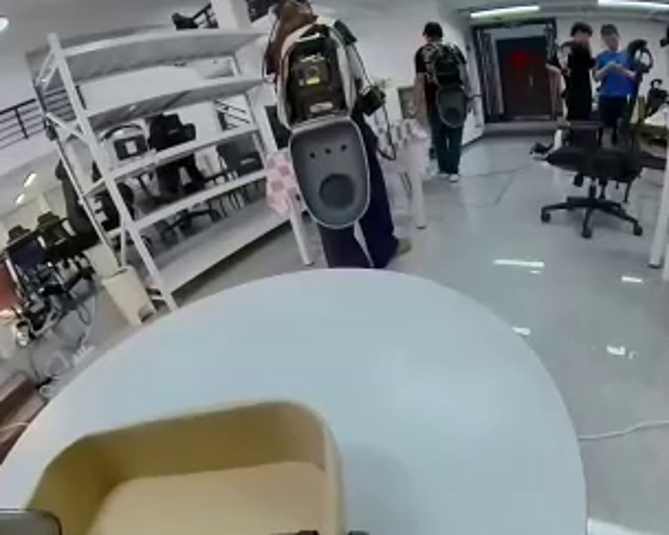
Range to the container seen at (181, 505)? Approximately 0.116 m.
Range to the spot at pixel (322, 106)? Approximately 1.480 m.
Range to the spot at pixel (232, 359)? Approximately 0.292 m.
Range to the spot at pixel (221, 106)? Approximately 5.451 m.
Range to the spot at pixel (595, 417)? Approximately 0.749 m.
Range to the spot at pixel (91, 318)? Approximately 2.223 m.
